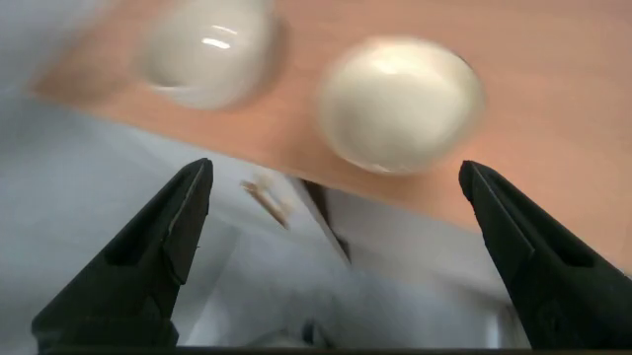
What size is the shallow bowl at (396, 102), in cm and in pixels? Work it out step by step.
True span ≈ 13.8 cm
Endpoints: (341, 157), (448, 51)
Apparent span = √((448 - 341)² + (157 - 51)²) = 151 px
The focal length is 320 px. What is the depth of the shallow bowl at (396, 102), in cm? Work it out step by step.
Depth = focal length · true span / apparent span = 320 · 13.8 / 151 = 29.2 cm
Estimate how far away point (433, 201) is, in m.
0.258
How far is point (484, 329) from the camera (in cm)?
85.7
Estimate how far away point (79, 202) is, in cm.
61.5
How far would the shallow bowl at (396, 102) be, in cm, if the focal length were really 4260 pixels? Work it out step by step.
Depth = focal length · true span / apparent span = 4260 · 13.8 / 151 = 389.3 cm
